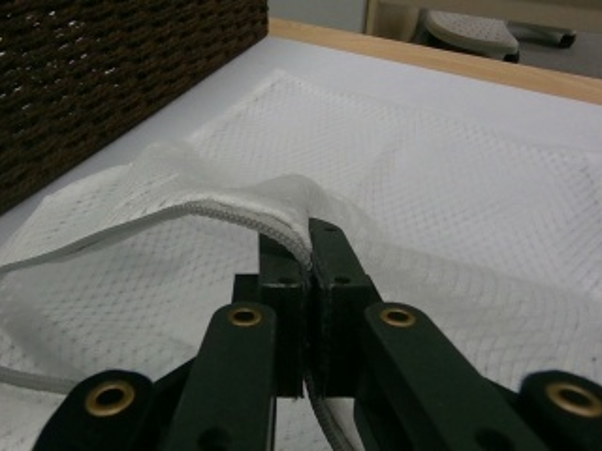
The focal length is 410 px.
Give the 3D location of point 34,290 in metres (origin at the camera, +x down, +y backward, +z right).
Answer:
(0.034, -0.202, -0.141)

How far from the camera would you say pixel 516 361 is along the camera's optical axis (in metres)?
0.192

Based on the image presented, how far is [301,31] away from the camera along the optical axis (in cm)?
46.6

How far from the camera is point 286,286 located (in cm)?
8.1

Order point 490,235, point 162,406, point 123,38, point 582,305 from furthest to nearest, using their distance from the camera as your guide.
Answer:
point 123,38
point 490,235
point 582,305
point 162,406

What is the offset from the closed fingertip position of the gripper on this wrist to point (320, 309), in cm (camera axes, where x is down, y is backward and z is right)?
(0.8, 3.1, 0.6)

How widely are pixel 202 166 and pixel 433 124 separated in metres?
0.180

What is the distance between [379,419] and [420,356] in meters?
0.015

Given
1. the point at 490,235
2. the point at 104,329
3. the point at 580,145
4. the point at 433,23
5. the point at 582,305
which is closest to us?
the point at 104,329

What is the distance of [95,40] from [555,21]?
1.351m

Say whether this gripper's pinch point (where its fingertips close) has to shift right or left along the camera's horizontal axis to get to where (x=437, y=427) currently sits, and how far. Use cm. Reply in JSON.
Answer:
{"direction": "right", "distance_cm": 1.8}

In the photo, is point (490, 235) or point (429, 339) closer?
point (429, 339)

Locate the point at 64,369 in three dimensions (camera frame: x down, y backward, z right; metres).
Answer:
(0.066, -0.175, -0.107)

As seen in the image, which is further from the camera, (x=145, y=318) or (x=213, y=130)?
(x=213, y=130)

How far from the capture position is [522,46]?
5.752ft

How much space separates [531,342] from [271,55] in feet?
1.111

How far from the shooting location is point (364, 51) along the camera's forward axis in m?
0.439

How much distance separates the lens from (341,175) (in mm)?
282

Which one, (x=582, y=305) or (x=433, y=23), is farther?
(x=433, y=23)

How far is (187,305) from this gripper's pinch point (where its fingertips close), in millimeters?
113

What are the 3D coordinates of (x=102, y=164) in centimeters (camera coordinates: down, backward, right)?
(-4.5, -28.7, -14.6)

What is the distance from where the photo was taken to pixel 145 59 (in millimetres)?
307

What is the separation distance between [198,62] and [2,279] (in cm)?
24.2

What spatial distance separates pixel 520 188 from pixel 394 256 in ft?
0.352

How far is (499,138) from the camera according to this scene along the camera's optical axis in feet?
1.033

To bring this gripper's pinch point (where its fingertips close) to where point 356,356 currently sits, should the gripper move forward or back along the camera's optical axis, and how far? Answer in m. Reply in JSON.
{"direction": "back", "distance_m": 0.031}

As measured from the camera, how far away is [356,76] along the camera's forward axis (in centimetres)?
38.1
